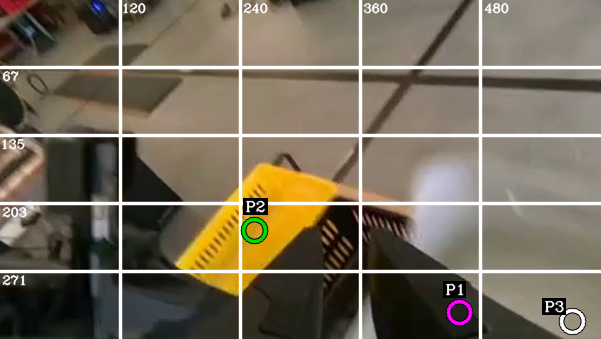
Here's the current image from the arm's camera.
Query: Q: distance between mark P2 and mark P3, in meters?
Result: ~0.30 m
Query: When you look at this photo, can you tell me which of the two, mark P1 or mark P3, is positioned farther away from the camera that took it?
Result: mark P3
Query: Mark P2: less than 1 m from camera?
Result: yes
